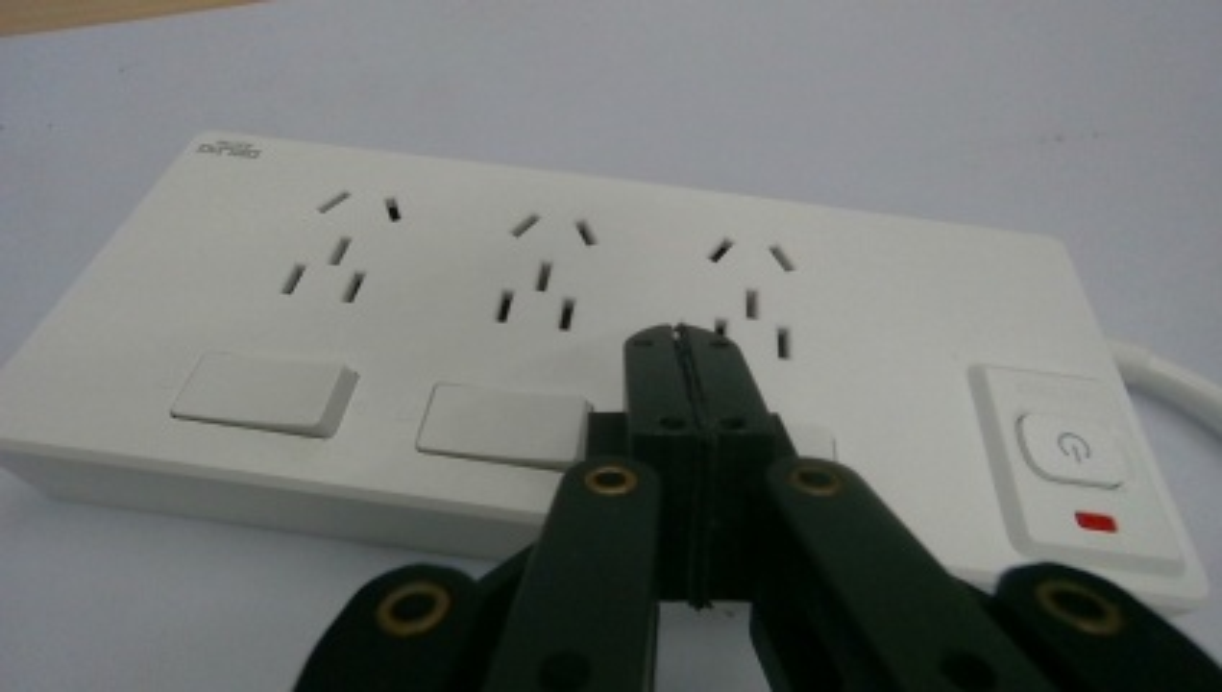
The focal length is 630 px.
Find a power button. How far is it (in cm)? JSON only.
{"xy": [1070, 448], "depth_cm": 11.4}
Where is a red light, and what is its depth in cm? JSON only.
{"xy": [1096, 523], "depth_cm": 10.6}
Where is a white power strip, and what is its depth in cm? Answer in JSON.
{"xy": [321, 361], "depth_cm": 11.7}
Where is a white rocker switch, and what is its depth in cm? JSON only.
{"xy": [278, 396], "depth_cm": 11.1}
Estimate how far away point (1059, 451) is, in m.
0.113
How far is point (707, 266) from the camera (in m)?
0.137
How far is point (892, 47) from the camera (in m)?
0.241
